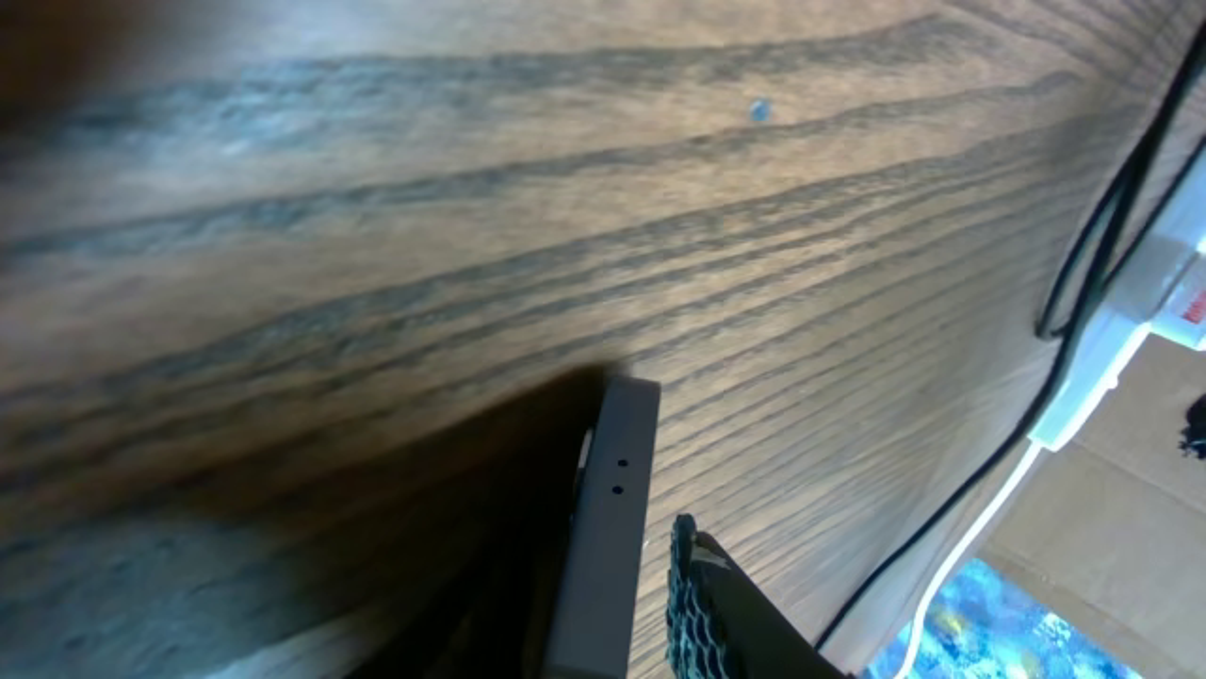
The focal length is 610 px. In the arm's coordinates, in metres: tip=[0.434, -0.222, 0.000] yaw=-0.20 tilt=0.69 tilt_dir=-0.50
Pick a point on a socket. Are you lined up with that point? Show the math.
Socket: pixel (1131, 321)
Where the gripper would land if it went straight down: (563, 516)
Gap right in the picture: about 0.401 m
Gap up in the picture: about -0.124 m, ignoring height (the point only appears above the landing spot because of the viewpoint)
Picture right, in the arm's axes = (cos(yaw), sin(yaw)) = (cos(-0.20), sin(-0.20)) = (0.980, -0.199)
Picture up, in the arm's axes = (-sin(yaw), cos(yaw)) = (0.199, 0.980)
Move = gap right * picture right + gap up * picture up = 0.401 * (0.980, -0.199) + (-0.124) * (0.199, 0.980) = (0.368, -0.201) m
Goal = tip + move = (0.434, -0.222) + (0.368, -0.201) = (0.802, -0.423) m
Distance to move = sqrt(0.368^2 + (-0.201)^2) = 0.419 m
Lined up (within 0.02 m)? 0.419 >= 0.02, so no
